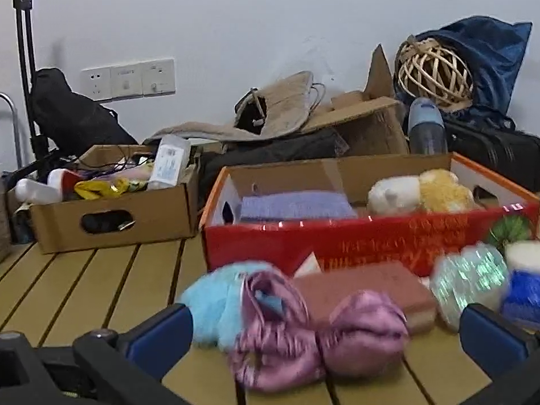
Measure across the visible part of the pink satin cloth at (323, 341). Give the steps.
True size ≈ 10.0 cm
Edges: (243, 326), (401, 357)
Size in the image = √((401 - 243)² + (357 - 326)²) = 161 px
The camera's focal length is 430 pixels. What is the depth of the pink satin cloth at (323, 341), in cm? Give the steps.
Distance from the camera = focal length × true size / size in the image = 430 × 10.0 / 161 = 26.7 cm
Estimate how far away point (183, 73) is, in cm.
99.9
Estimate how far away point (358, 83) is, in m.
1.10
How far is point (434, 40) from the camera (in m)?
0.99
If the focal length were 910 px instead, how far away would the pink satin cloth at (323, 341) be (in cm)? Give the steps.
Distance from the camera = focal length × true size / size in the image = 910 × 10.0 / 161 = 56.5 cm
